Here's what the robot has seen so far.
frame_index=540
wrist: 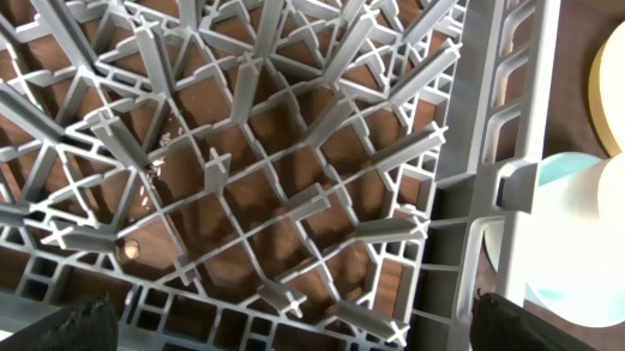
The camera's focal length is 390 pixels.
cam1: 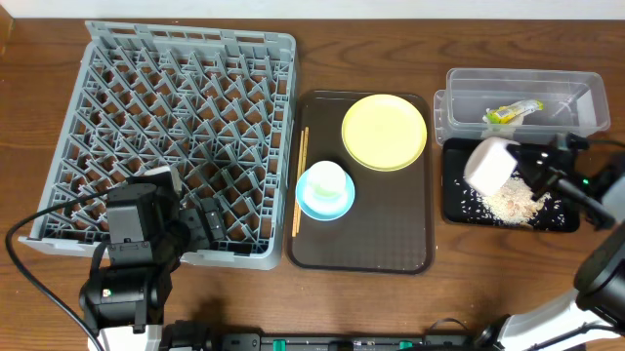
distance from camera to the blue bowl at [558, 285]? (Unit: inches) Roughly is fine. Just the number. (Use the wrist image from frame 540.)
11
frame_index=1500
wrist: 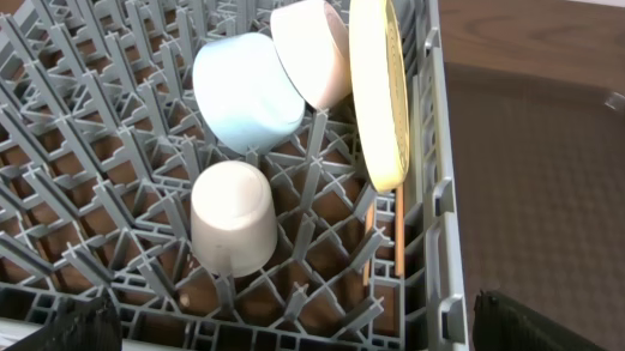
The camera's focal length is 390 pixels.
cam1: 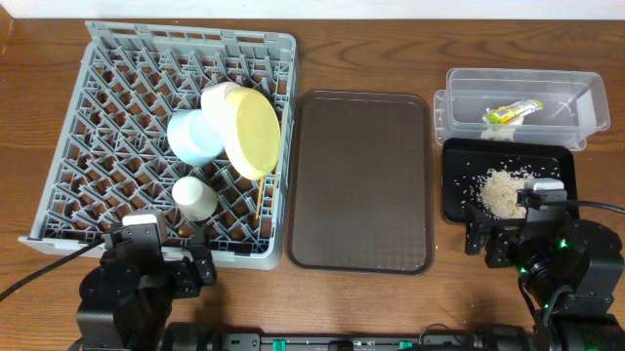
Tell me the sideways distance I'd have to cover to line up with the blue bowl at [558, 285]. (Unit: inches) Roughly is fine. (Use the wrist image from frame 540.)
right by 8
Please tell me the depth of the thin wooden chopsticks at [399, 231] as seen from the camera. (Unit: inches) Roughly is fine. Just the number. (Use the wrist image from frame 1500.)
15
